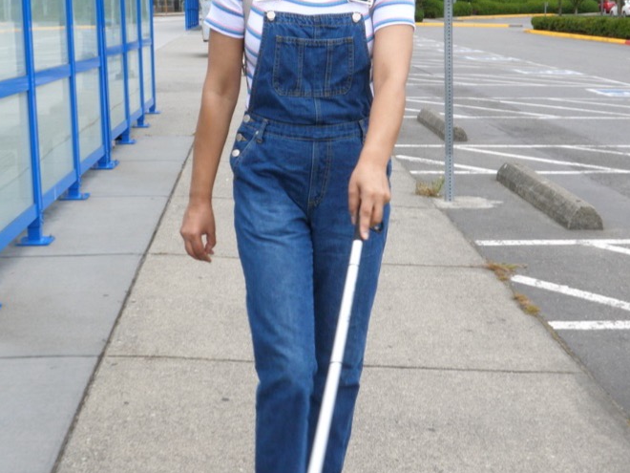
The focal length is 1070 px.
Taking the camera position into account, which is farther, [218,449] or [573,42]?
[573,42]

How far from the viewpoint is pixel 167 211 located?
7751mm

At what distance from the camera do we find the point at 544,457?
3.72 metres

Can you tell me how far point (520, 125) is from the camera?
1401cm

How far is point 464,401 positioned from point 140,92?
9425 millimetres

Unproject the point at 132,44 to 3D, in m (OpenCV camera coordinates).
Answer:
(-2.04, -2.14, 11.96)

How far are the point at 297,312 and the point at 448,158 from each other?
595cm

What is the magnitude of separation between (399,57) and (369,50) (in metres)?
0.08

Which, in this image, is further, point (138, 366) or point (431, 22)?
point (431, 22)

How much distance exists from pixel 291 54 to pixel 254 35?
0.38ft

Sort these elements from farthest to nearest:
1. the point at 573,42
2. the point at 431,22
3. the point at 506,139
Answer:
the point at 431,22, the point at 573,42, the point at 506,139

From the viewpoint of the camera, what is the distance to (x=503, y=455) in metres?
3.73

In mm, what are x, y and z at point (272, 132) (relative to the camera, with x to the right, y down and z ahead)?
(-105, -258, 2652)

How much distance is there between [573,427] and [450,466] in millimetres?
622

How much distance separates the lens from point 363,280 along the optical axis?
278 cm

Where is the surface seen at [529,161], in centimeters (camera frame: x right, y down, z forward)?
(222, -78, 1105)

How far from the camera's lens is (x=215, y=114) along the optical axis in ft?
9.18

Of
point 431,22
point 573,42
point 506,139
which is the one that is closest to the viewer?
point 506,139

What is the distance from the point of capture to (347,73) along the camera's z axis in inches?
104

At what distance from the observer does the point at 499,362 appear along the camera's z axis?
15.4ft

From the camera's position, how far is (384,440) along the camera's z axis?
3829 millimetres

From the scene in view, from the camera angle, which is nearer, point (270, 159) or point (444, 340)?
point (270, 159)

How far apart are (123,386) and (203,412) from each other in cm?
43
